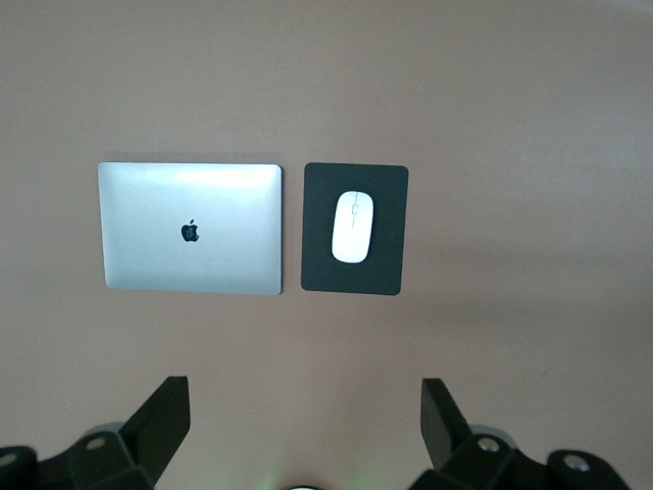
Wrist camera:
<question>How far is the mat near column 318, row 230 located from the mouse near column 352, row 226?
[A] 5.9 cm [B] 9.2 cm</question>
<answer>[A]</answer>
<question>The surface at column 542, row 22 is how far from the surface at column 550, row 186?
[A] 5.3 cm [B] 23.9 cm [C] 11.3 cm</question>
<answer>[B]</answer>
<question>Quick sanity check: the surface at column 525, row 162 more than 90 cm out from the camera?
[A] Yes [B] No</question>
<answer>[B]</answer>
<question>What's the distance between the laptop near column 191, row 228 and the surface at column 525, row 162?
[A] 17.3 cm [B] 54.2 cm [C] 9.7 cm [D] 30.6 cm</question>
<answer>[B]</answer>
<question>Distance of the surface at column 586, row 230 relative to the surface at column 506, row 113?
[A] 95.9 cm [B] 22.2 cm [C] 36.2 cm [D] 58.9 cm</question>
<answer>[B]</answer>
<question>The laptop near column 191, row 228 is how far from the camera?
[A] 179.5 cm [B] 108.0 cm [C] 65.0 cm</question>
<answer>[C]</answer>
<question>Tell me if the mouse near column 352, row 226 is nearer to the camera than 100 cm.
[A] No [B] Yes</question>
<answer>[B]</answer>
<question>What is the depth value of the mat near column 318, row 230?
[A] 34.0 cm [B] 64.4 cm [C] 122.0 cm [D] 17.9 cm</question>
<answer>[B]</answer>
